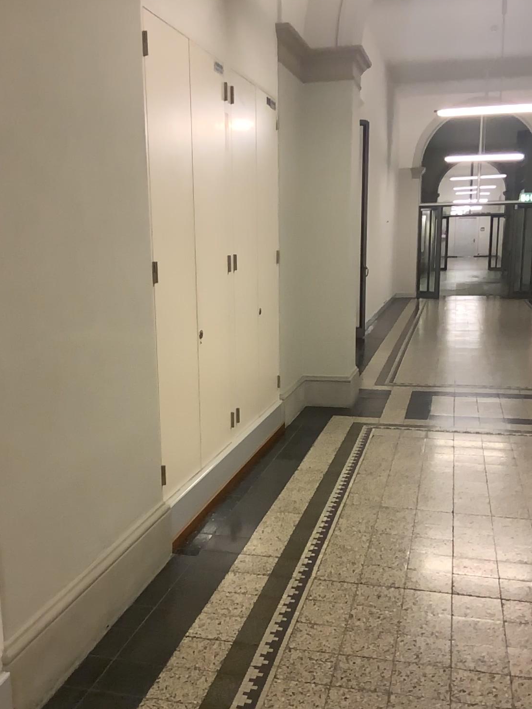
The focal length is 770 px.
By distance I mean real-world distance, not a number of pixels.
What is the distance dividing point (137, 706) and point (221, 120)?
3214 mm

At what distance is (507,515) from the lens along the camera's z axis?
416 cm

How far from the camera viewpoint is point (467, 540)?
3.84 metres

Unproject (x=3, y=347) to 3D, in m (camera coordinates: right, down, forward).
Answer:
(-0.80, -0.02, 2.33)

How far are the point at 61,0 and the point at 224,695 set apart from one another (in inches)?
95.5

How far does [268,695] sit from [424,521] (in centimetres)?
176

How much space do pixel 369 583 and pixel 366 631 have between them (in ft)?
1.37

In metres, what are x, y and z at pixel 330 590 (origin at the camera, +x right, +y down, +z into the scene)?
(0.28, 1.03, 3.33)

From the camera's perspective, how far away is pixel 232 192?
15.5 feet

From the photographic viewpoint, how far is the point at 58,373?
267 cm

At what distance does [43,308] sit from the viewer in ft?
8.40

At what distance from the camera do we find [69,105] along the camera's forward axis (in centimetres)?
273

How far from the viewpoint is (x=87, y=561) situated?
2936mm

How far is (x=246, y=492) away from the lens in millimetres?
4641

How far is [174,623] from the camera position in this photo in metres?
3.05

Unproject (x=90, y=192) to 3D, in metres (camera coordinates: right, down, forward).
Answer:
(-0.66, -0.61, 2.90)
